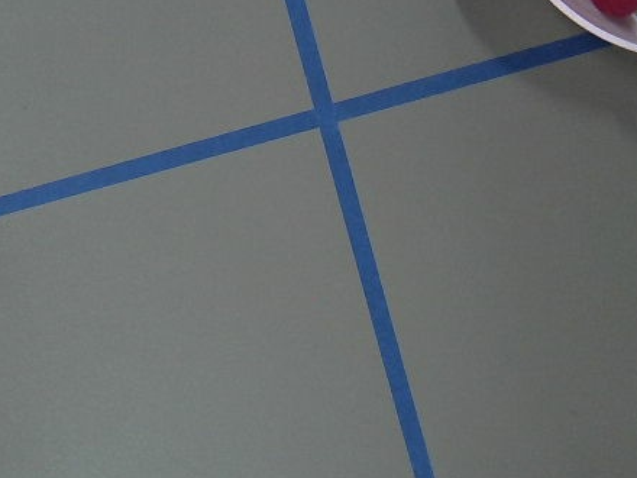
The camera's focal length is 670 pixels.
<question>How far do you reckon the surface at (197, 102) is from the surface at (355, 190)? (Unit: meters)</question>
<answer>0.095 m.</answer>
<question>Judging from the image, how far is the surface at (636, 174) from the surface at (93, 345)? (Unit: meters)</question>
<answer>0.299 m.</answer>
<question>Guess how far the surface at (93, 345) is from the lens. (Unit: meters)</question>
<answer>0.359 m.</answer>
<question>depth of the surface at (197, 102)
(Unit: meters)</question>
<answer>0.348 m.</answer>
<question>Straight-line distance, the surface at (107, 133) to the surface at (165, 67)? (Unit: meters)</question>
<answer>0.047 m.</answer>
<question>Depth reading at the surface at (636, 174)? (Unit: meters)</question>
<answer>0.353 m.</answer>
